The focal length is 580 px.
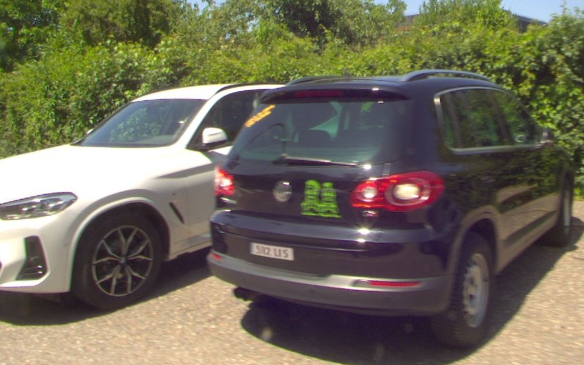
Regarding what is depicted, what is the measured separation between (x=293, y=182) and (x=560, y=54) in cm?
573

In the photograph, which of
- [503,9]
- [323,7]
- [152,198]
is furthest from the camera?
[503,9]

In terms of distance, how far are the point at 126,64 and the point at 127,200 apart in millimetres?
8871

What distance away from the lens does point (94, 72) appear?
13.1m

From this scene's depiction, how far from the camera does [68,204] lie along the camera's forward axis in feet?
14.4

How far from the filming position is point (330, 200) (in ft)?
10.3

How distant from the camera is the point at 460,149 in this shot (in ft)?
11.5

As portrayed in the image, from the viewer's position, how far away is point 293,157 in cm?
328

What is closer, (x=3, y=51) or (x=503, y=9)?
(x=503, y=9)

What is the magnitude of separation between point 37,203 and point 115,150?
968 mm

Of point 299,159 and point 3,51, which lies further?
point 3,51

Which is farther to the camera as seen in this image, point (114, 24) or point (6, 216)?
point (114, 24)

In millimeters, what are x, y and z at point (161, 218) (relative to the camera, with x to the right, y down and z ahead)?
(-1062, 278, 4957)

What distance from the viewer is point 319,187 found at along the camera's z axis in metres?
3.19

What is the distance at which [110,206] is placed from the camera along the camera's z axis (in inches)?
176

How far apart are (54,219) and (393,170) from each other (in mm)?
2512

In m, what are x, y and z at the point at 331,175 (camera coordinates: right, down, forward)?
(0.22, -0.04, 3.20)

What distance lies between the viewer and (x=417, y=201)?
3.16 m

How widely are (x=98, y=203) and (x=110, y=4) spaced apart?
584 inches

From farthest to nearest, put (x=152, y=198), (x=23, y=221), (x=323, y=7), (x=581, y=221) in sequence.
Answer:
(x=323, y=7)
(x=581, y=221)
(x=152, y=198)
(x=23, y=221)

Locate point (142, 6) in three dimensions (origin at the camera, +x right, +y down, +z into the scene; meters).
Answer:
(-4.67, -5.35, 18.35)

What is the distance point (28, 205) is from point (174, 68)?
28.2ft

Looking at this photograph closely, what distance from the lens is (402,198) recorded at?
3.15 metres
